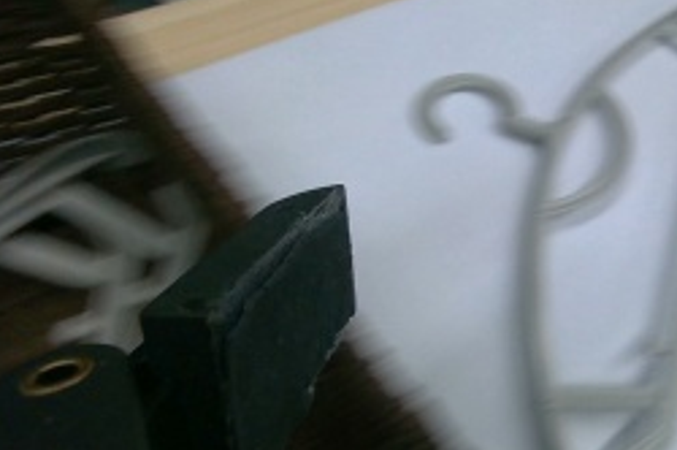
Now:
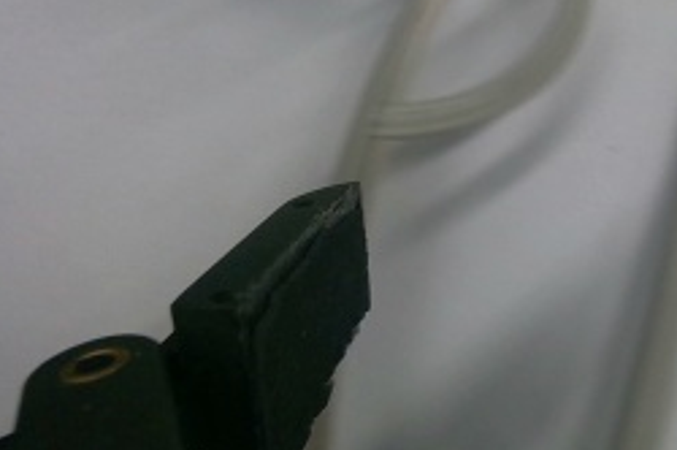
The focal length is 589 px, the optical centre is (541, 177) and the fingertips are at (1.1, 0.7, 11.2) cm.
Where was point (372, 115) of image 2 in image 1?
[533, 208]
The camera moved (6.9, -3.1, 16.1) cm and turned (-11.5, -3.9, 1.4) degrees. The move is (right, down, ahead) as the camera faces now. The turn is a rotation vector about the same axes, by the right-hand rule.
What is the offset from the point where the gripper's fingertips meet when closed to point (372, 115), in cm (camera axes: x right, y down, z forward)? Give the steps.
In image 1: (533, 208)
Lens distortion: small
With the camera's turn undone = (533, 208) rotated by (11.5, 3.9, -1.4) degrees = (573, 89)
Parallax in x = 573 − 372 = 201 px
Pixels from centre = 573 − 541 = 32 px
Depth = (focal length × move right − pixels from centre × move ahead) / parallax = (589 × 6.9 − 32 × 16.1) / 201 = (4064.1 − 515.2) / 201 = 3548.9 / 201 = 17.7 cm
Right of the camera = (x − centre x) × depth / focal length = (372 − 541) × 17.7 / 589 = -5.1 cm
Down from the camera = (y − centre y) × depth / focal length = (115 − 177) × 17.7 / 589 = -1.9 cm
Offset = (right, down, depth) − fingertips = (-5.1, -1.9, 17.7) − (1.1, 0.7, 11.2) = (-6.2, -2.6, 6.5) cm
Between the fingers? no
